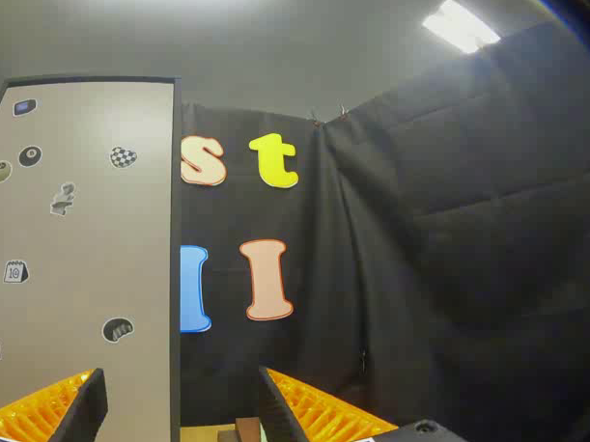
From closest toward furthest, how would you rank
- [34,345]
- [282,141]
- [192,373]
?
[34,345] → [192,373] → [282,141]

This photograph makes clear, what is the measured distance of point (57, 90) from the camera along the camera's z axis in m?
0.408

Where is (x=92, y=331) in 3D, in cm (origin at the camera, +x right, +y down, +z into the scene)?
(-26.9, 17.6, 33.0)

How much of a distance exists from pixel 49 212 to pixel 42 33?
7.981ft

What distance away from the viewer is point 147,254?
397 millimetres

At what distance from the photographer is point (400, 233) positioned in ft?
2.902

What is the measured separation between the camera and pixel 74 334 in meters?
0.317

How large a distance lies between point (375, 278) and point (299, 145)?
64.9 cm

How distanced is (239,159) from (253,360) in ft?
2.614

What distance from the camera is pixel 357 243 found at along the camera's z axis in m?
0.960

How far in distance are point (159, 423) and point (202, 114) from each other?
3.745 ft

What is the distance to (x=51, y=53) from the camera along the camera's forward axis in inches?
63.03

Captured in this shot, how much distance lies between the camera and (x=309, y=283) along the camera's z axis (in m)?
1.012

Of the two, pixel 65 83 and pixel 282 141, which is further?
pixel 282 141

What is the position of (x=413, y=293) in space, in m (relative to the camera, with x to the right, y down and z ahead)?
(0.346, 0.212, 0.804)

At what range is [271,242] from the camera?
1032 millimetres

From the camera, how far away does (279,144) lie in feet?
3.845

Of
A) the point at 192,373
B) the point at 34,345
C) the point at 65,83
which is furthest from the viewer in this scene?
the point at 192,373

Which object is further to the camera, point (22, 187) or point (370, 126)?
point (370, 126)

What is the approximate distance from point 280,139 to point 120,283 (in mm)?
958

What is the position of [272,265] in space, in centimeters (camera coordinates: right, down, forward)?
(-7.0, 16.7, 100.9)

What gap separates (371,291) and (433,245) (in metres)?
0.233

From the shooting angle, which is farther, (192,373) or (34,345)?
(192,373)
